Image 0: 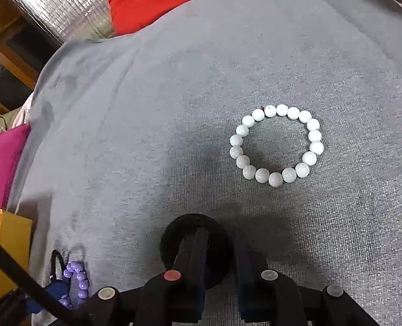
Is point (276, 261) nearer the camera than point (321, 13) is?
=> yes
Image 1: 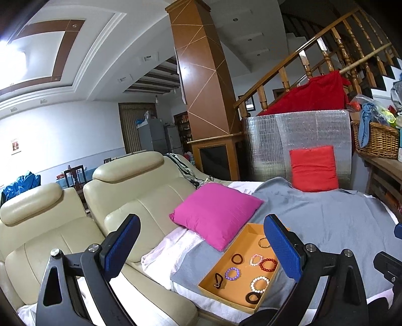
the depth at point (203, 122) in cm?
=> 134
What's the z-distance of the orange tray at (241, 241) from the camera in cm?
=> 60
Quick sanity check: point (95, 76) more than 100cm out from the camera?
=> yes
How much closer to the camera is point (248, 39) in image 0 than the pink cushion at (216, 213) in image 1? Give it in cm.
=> 50
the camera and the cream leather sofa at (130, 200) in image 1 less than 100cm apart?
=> yes
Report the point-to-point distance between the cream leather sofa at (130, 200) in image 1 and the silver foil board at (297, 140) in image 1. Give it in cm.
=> 134
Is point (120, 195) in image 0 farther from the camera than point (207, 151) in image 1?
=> no
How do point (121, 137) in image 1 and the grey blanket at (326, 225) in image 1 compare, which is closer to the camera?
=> grey blanket at (326, 225) in image 1
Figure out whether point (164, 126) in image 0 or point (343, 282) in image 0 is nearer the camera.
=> point (343, 282) in image 0
